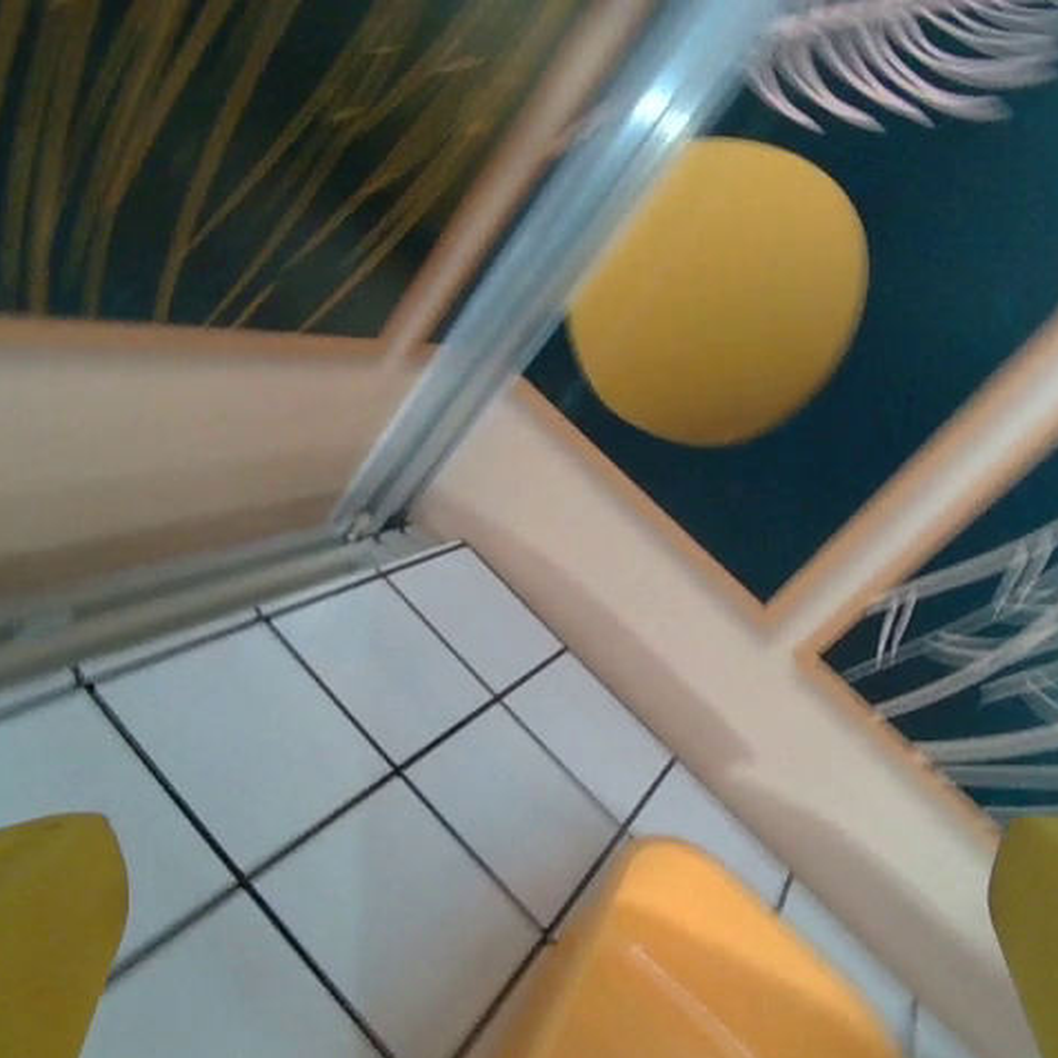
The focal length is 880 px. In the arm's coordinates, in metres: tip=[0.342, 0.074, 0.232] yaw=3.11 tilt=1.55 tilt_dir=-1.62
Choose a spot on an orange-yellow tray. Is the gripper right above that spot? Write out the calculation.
Orange-yellow tray: at (692, 979)
Going straight down, the gripper lands: below the image
Offset right in the image: about 0.230 m
Offset up in the image: about 0.195 m
Image right, in the arm's axes = (cos(yaw), sin(yaw)) = (cos(3.11), sin(3.11)) = (-1.000, 0.032)
Image up, in the arm's axes = (-sin(yaw), cos(yaw)) = (-0.032, -1.000)
Move = offset right * image right + offset up * image up = 0.230 * (-1.000, 0.032) + 0.195 * (-0.032, -1.000) = (-0.236, -0.188) m
Target = tip + move = (0.342, 0.074) + (-0.236, -0.188) = (0.106, -0.114) m
Distance to move = sqrt((-0.236)^2 + (-0.188)^2) = 0.302 m
Lined up (within 0.02 m)? 0.302 >= 0.02, so no
